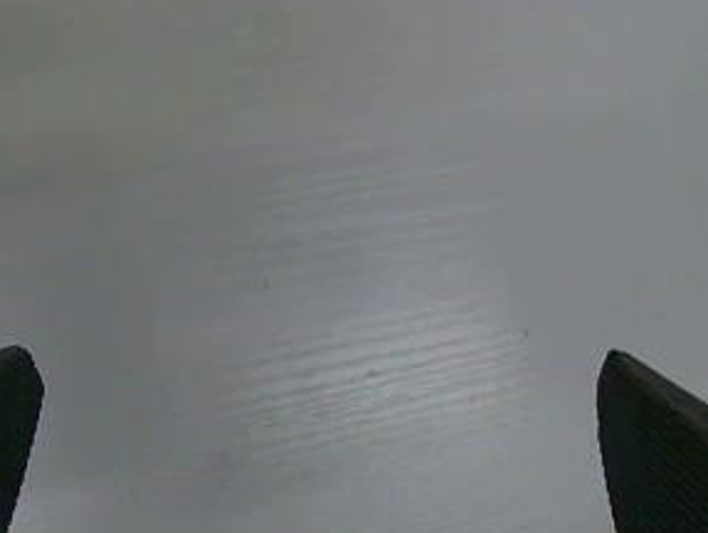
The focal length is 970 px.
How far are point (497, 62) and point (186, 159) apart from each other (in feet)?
0.303

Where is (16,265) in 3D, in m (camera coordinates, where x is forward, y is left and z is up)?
(0.222, 0.078, 0.000)

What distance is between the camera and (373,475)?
27.6 centimetres

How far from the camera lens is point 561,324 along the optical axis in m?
0.297

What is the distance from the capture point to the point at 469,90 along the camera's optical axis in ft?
0.875

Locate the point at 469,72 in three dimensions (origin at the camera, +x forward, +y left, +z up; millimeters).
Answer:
(266, -32, 53)

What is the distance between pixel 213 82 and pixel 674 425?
6.18 inches

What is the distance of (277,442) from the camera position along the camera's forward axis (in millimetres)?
261

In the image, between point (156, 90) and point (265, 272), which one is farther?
point (265, 272)

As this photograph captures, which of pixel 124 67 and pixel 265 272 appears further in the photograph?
pixel 265 272

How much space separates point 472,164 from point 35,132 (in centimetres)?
11.8

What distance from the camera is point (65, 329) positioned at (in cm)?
23.0

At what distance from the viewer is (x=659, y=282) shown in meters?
0.311

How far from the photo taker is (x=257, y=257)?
248 mm

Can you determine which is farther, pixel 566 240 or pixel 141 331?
pixel 566 240

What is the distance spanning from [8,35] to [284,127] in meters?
0.069

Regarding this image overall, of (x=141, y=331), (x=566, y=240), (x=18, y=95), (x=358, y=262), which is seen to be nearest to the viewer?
(x=18, y=95)

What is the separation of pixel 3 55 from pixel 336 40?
0.081m

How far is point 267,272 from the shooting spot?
25.0 centimetres

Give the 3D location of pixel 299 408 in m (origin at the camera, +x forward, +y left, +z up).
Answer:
(0.262, 0.015, -0.038)

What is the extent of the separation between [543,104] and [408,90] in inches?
1.77

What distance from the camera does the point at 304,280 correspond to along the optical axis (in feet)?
0.838

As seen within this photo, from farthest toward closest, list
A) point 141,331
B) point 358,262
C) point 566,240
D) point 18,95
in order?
point 566,240, point 358,262, point 141,331, point 18,95
